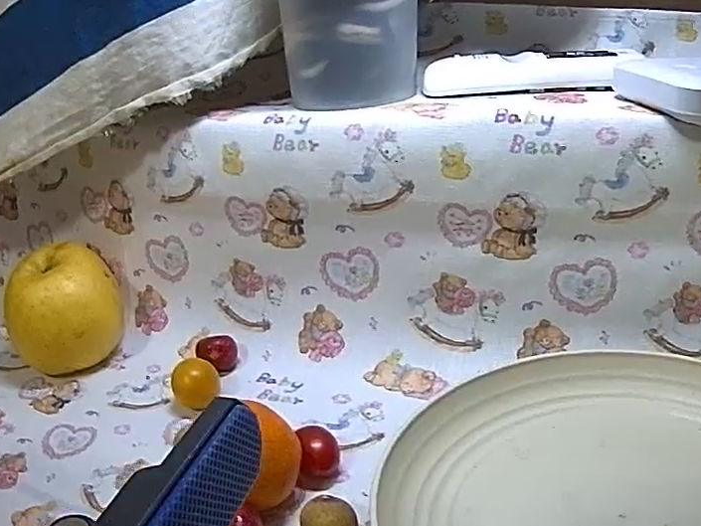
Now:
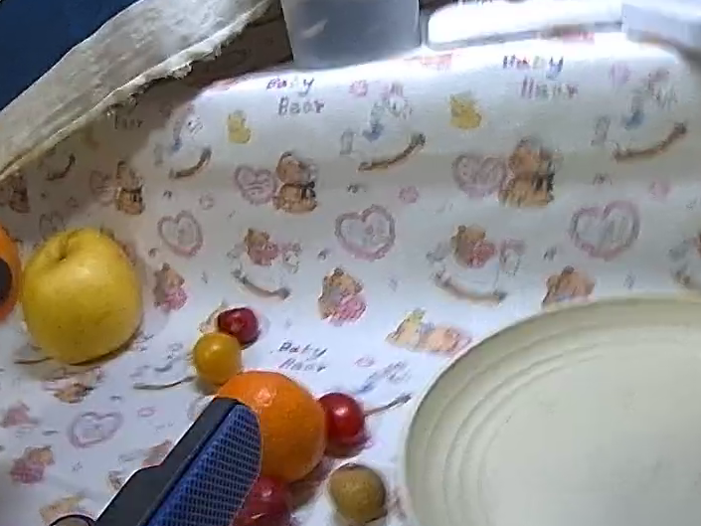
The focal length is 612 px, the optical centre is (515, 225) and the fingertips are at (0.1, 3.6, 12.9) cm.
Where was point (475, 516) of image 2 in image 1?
out of view
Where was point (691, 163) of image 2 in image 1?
[671, 226]
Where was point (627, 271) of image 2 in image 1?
[602, 328]
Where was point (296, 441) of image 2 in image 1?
[273, 468]
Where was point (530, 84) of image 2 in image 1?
[520, 139]
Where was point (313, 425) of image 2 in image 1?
[290, 454]
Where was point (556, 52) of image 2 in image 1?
[547, 110]
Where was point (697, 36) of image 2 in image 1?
[685, 101]
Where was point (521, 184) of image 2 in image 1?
[505, 236]
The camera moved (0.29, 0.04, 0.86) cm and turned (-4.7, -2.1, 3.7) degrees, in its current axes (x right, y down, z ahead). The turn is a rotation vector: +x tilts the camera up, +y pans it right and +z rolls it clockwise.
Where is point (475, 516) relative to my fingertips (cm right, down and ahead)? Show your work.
In image 1: out of view, so can't triangulate
Depth by eye: about 20.8 cm
Right of the camera: about -1.5 cm
Down from the camera: about 10.8 cm
Offset = (right, down, depth) - fingertips = (-1.5, 10.8, 20.8) - (0.1, 3.6, 12.9) = (-1.6, 7.2, 7.9) cm
Is that point where the fingertips would close? no
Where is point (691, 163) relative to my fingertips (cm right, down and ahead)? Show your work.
In image 1: (671, 226)
Lens distortion: small
Without the rotation = (671, 226) rotated by (4.7, 2.1, -3.7) degrees = (694, 165)
Disparity in x = 694 - 691 = 3 px, too small to triangulate
Depth by eye: about 30.1 cm
Right of the camera: about 9.0 cm
Down from the camera: about -3.1 cm
Offset = (right, down, depth) - fingertips = (9.0, -3.1, 30.1) - (0.1, 3.6, 12.9) = (8.9, -6.7, 17.2) cm
Is that point where the fingertips would close? no
